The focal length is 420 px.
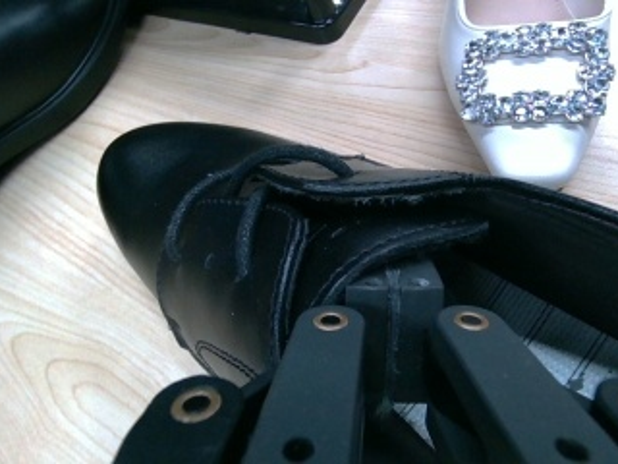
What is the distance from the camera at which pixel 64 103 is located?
0.287m

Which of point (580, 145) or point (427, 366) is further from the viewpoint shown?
point (580, 145)

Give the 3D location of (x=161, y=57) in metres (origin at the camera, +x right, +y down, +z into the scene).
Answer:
(-0.104, -0.124, 0.305)

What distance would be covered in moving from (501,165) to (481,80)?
0.122ft

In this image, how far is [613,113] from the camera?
189mm

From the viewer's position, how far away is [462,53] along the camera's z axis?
7.16 inches

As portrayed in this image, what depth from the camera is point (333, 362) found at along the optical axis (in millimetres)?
62

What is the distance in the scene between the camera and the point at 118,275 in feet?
0.739

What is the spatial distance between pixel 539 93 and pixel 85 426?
0.782 ft

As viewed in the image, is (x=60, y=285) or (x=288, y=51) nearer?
(x=60, y=285)

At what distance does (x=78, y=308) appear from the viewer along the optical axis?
223 mm

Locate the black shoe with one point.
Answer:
(221, 240)

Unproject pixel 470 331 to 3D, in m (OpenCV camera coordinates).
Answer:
(0.027, 0.017, 0.068)

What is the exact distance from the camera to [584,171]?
0.180 metres

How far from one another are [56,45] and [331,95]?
18.0cm

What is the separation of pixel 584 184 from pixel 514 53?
6.6 cm

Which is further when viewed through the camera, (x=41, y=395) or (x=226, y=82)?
(x=226, y=82)

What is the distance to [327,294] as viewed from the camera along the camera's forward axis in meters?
0.084
